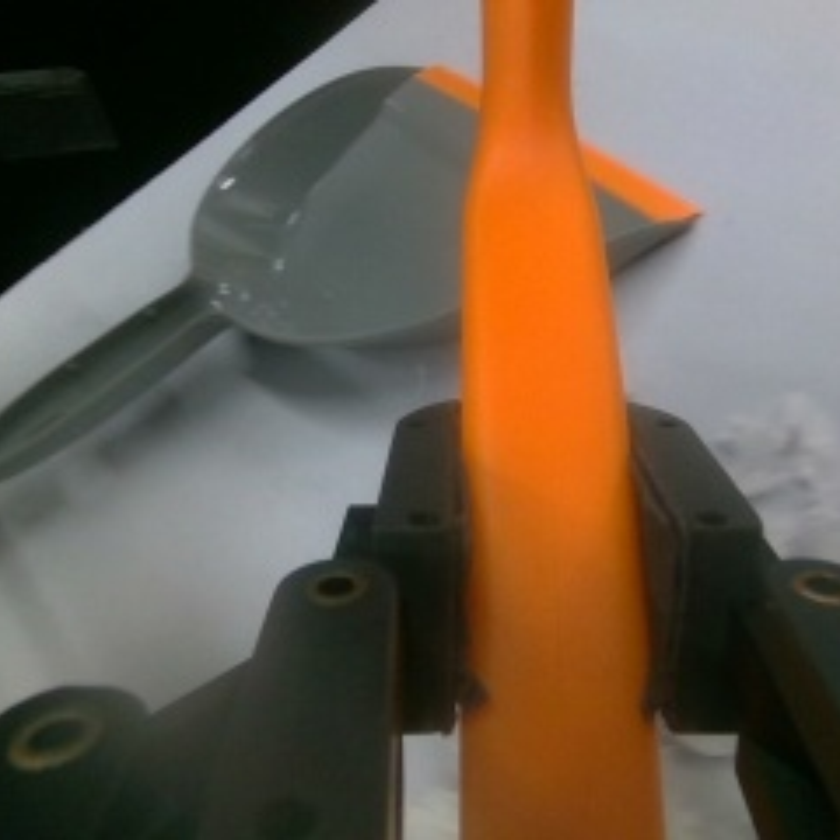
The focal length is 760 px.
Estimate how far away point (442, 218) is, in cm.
30.1
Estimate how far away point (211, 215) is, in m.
0.31
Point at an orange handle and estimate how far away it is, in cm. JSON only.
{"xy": [558, 729], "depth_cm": 7.6}
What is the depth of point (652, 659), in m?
0.08
